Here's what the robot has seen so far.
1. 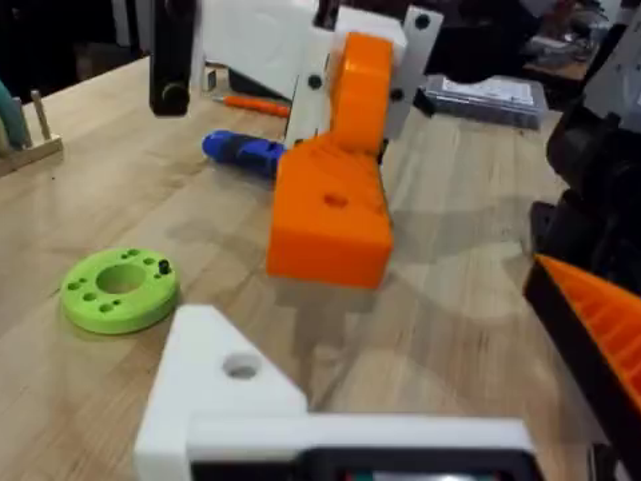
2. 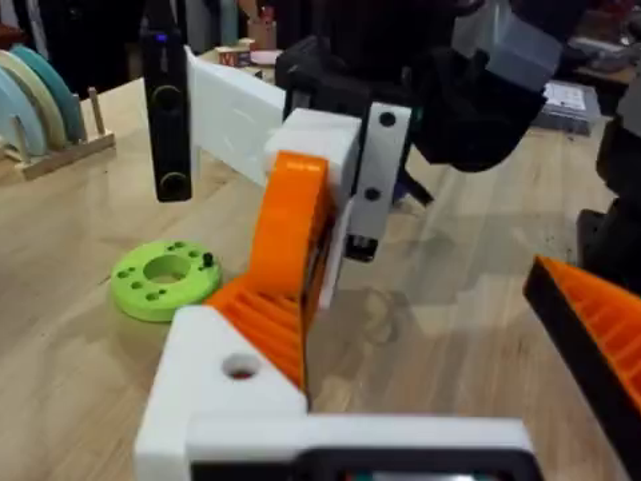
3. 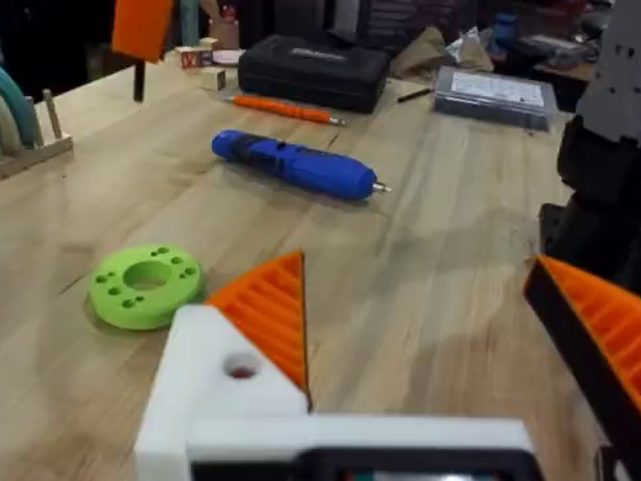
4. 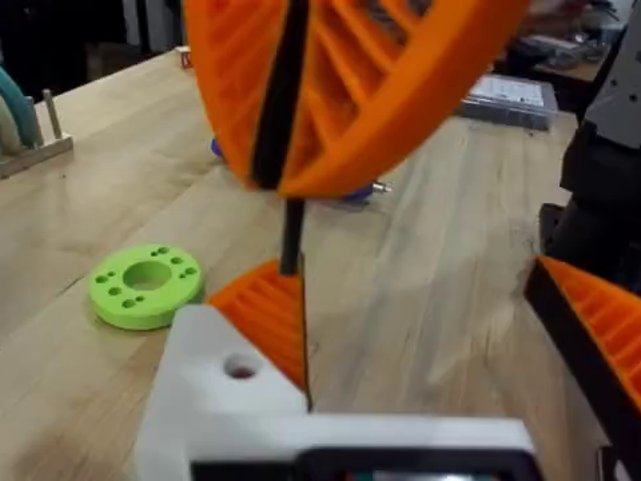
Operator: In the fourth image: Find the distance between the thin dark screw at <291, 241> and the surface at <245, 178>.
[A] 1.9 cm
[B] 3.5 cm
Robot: [A] 1.9 cm
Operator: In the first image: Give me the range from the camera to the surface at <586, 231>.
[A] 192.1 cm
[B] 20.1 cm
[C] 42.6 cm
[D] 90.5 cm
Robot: [C] 42.6 cm
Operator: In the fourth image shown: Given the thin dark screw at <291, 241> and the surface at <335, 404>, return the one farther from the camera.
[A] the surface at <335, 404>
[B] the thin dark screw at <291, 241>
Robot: [A] the surface at <335, 404>
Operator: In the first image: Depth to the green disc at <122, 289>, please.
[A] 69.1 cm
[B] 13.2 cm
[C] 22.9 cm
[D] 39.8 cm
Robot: [D] 39.8 cm
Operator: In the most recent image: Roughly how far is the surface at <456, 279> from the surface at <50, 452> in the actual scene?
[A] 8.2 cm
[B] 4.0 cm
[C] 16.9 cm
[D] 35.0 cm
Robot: [D] 35.0 cm
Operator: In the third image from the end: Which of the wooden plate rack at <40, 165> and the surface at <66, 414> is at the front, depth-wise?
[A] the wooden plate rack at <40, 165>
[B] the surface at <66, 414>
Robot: [B] the surface at <66, 414>
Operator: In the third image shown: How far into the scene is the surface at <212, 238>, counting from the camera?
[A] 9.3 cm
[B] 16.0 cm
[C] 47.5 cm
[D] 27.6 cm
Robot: [C] 47.5 cm
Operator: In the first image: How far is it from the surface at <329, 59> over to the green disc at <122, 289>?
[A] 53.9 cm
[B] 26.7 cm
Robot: [B] 26.7 cm
